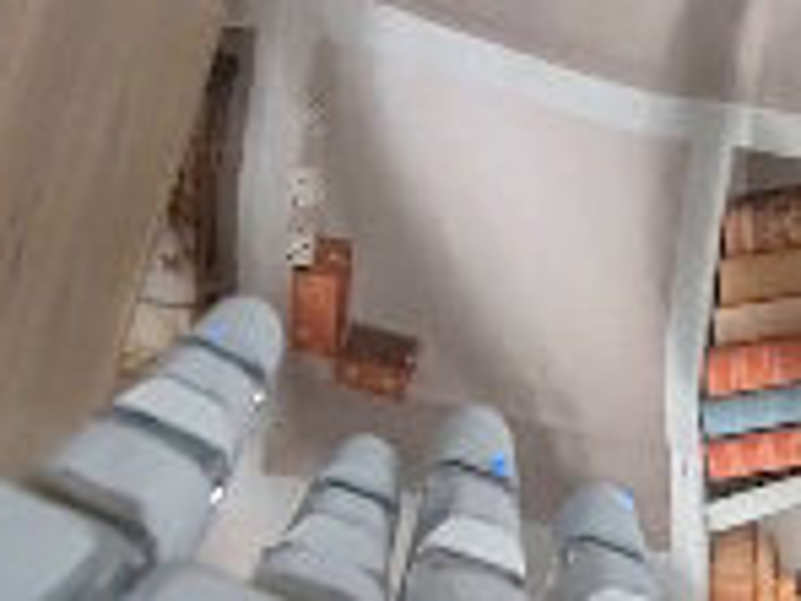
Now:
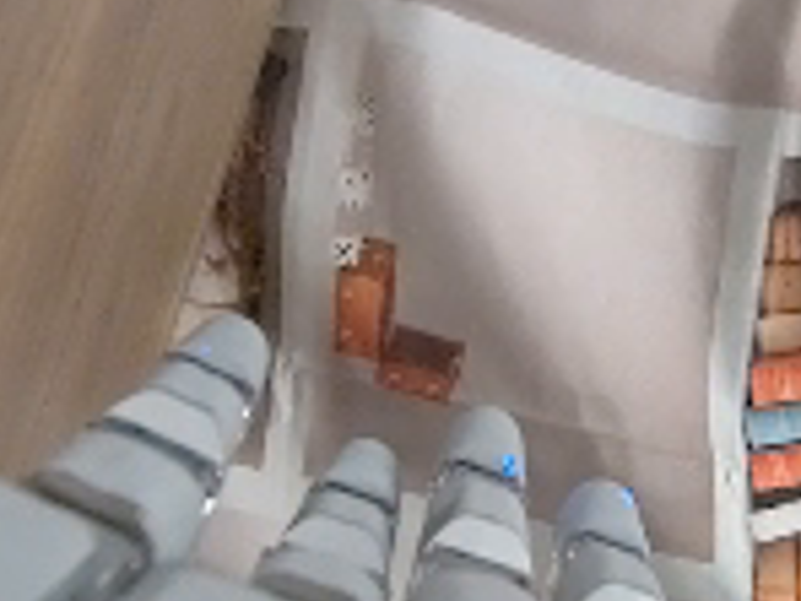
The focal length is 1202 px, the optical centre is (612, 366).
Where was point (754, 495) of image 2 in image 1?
[710, 484]
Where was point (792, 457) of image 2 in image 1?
[749, 446]
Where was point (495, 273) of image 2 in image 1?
[449, 269]
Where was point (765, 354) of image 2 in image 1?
[721, 345]
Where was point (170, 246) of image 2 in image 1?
[119, 252]
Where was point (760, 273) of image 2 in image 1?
[714, 264]
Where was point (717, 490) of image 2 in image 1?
[672, 479]
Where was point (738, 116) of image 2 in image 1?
[691, 109]
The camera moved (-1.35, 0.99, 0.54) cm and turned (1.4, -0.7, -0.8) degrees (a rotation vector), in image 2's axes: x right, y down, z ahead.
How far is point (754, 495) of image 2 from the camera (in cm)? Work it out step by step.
In image 1: (710, 484)
Lens distortion: small, but non-square pixels can throw off triangulation
Depth ≈ 52.9 cm
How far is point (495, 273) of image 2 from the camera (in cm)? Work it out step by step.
In image 1: (449, 269)
Lens distortion: small
Corrected for the turn = (449, 269) rotated by (-1.4, 0.7, 0.8) degrees = (465, 296)
Shift in x = 465 - 495 = -30 px
Pixels from centre = 465 - 612 = -147 px
Depth = (focal length × move right - pixels from centre × move ahead) / shift = (1202 × (-1.35) - (-147) × 0.54) / (-30) = (-1622.7 - (-79.38)) / (-30) = -1543.32 / (-30) = 51.4 cm
